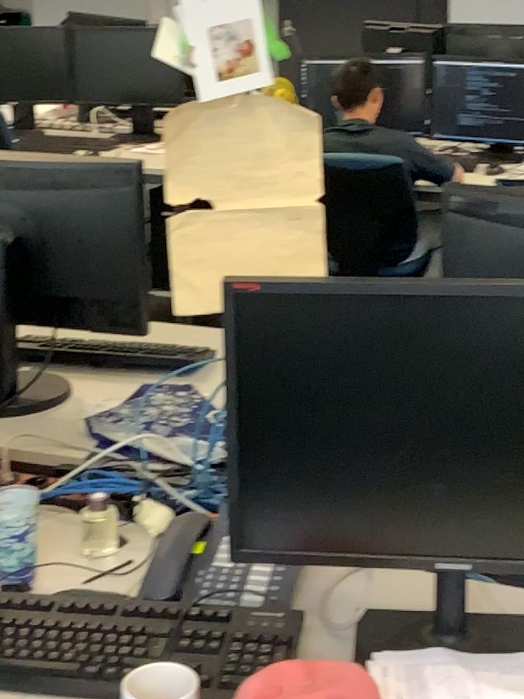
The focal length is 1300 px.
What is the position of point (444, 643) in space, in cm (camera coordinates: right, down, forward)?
(23, 37, 168)

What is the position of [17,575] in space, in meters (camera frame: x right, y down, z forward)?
(-0.35, 0.32, 1.94)

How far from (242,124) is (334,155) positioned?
301 centimetres

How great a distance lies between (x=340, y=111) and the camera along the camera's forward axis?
15.3 feet

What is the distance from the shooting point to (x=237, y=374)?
1.59m

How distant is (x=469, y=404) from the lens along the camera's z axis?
1.56 meters

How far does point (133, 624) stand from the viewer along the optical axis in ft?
5.66

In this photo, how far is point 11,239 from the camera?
254 cm

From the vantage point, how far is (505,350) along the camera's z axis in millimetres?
1533

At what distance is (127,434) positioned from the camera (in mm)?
2303

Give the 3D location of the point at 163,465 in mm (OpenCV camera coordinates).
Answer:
(-160, 189, 2175)

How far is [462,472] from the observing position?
62.2 inches

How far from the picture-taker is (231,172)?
1.71 meters
